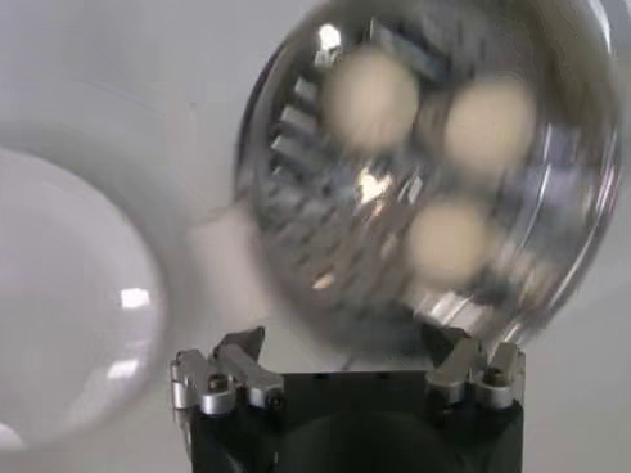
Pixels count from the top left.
[request] Which of the steamer at <306, 143> and the plate at <23, 296> is at the greater distance from the camera?
[reply] the plate
[request] Tell me whether the spot at <455, 393> is closer to the camera than the baozi at <446, 246>.
[reply] yes
[request] From this vantage point, how far off is the spot at <211, 120>?
[reply] approx. 45.9 centimeters
[request] Estimate, in the real 3D scene, the distance from the baozi at <446, 246> to the plate at <23, 296>.
[reply] approx. 42.7 centimeters
[request] Distance between the spot at <455, 393> and the steamer at <306, 143> please
[reply] approx. 24.1 centimeters
[request] What depth does the camera see the spot at <593, 359> at?
[reply] approx. 57.6 centimeters
